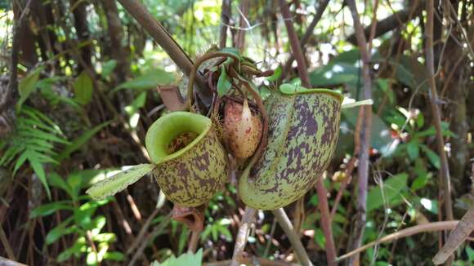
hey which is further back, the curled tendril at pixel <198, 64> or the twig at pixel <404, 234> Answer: The more distant is the twig.
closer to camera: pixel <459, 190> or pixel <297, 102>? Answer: Pretty sure it's pixel <297, 102>.
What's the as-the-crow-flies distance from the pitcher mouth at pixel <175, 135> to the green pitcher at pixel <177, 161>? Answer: Approximately 2.4 cm.
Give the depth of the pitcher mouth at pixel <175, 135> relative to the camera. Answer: About 45.1 cm from the camera.
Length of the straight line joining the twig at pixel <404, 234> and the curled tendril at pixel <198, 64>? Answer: approx 27.8 cm
